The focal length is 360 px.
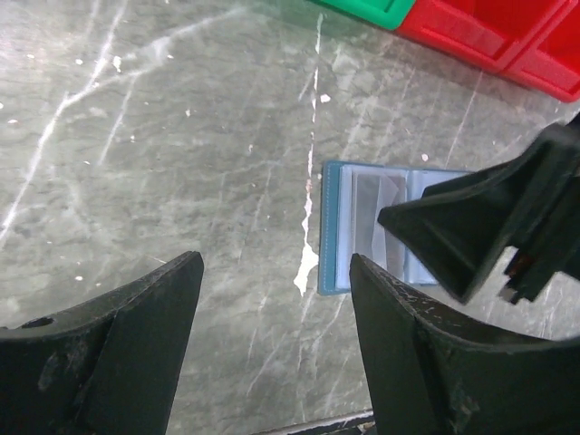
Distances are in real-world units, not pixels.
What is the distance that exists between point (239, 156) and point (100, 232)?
0.331ft

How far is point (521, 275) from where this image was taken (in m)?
0.185

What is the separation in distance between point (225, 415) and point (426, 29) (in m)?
0.325

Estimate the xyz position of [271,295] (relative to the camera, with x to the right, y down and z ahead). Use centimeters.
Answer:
(-1.3, 5.6, 26.1)

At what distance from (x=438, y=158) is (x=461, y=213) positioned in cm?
15.2

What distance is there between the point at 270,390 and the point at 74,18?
274mm

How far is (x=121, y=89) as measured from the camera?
213 millimetres

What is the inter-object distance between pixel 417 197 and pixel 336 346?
0.148m

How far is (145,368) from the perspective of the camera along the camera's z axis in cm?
9.6

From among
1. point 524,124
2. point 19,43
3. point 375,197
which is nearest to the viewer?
point 19,43

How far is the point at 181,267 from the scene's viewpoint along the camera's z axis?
12.6 centimetres

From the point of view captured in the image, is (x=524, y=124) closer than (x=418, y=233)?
No

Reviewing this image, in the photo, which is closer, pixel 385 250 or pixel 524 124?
pixel 385 250

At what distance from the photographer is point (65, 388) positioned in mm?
62

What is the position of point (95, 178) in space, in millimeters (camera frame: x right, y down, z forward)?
(-115, -25, 209)

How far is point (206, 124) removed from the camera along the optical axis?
23.6 cm

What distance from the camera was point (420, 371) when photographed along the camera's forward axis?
0.256 ft

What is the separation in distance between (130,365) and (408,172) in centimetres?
27.4

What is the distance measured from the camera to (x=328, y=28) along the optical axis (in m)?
0.272

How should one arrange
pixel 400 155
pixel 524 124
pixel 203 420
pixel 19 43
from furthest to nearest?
pixel 524 124 > pixel 400 155 > pixel 203 420 > pixel 19 43

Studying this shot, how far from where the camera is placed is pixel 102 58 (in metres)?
0.208

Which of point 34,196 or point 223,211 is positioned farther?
point 223,211

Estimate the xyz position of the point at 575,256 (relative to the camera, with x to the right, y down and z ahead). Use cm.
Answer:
(13.8, 1.7, 16.9)
